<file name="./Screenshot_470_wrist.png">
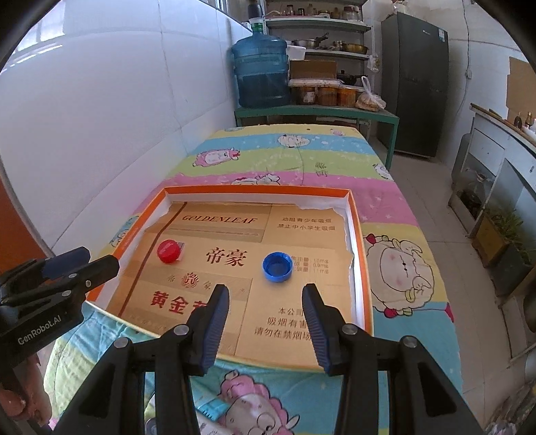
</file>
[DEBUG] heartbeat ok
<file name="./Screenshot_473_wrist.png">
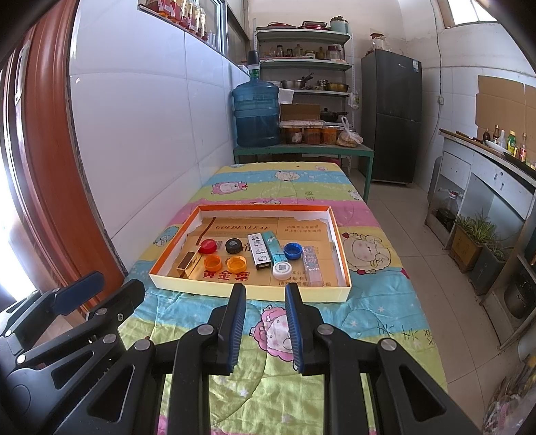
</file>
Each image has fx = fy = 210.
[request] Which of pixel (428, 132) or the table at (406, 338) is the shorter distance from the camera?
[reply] the table at (406, 338)
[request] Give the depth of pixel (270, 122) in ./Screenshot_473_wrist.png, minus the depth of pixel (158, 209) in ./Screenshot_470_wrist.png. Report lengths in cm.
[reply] 81.4 cm
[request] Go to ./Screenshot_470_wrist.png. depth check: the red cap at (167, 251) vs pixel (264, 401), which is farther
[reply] the red cap at (167, 251)
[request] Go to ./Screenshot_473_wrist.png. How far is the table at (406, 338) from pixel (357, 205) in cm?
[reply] 37.7 cm
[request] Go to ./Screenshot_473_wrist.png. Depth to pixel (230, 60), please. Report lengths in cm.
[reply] 97.3 cm
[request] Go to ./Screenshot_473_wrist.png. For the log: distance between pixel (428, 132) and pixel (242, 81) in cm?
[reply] 195.1 cm
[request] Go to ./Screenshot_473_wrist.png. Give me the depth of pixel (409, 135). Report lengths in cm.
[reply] 172.2 cm
